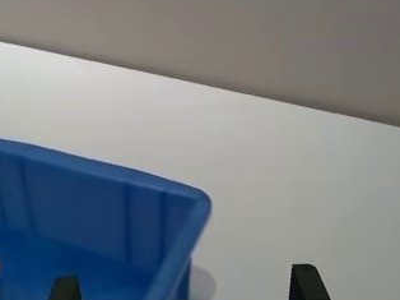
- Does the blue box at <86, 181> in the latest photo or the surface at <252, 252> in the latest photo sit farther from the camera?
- The surface at <252, 252> in the latest photo
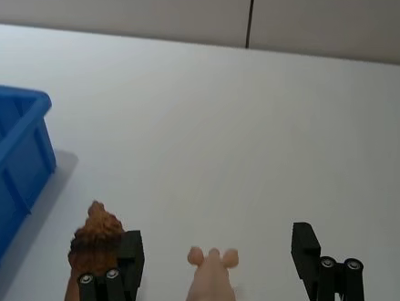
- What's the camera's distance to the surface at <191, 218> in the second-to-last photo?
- 26.9 centimetres
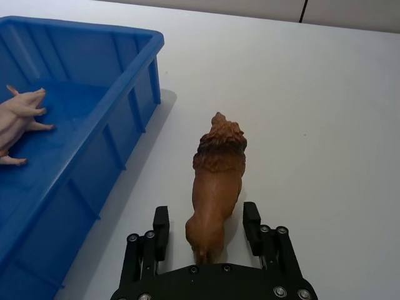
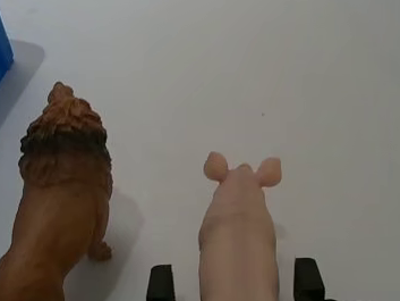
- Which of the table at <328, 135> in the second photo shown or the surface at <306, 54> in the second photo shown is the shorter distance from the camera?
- The table at <328, 135> in the second photo shown
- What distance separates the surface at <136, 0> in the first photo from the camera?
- 52.5 centimetres
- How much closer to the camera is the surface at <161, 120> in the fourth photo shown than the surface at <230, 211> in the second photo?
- 4.2 centimetres
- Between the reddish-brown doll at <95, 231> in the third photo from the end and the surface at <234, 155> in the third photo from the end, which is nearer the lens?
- The reddish-brown doll at <95, 231> in the third photo from the end
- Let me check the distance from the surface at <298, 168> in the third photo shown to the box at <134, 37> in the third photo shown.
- 19.6 centimetres
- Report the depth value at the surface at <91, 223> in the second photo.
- 20.2 centimetres
